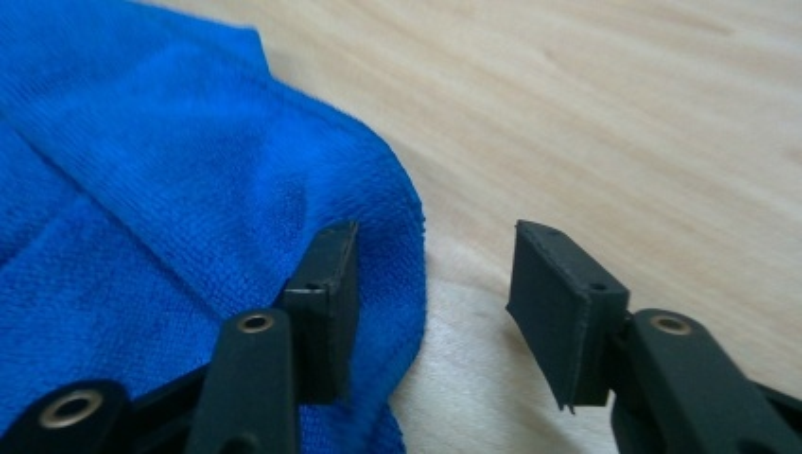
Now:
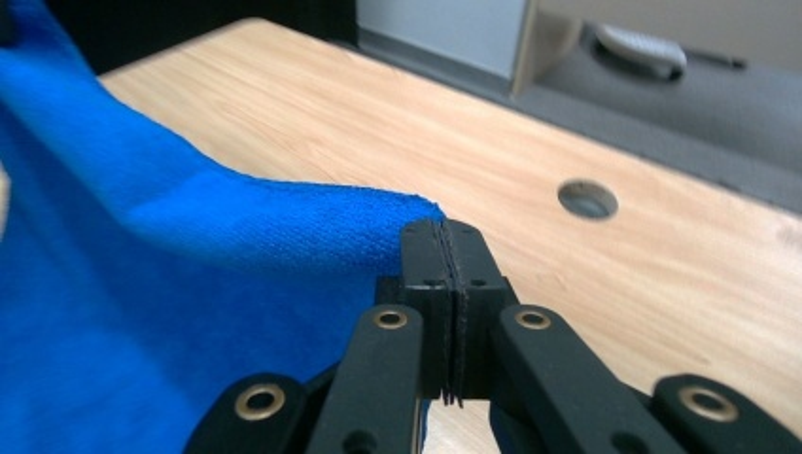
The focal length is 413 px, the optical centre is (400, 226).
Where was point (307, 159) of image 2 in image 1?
out of view
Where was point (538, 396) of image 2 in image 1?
on the gripper
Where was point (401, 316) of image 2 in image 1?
on the gripper
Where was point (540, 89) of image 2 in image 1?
out of view
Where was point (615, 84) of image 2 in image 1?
out of view
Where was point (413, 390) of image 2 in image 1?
on the gripper
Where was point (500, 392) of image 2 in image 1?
on the gripper
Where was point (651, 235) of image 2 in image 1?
out of view
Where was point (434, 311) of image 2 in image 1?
on the gripper
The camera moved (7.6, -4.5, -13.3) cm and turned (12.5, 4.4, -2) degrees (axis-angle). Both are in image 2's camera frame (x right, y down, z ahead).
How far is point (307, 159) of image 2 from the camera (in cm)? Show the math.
Same point in image 1: out of view, so can't triangulate
Estimated depth: about 39.1 cm
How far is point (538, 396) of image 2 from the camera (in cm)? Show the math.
Same point in image 1: it moves with the camera, so can't triangulate
Estimated depth: about 5.4 cm
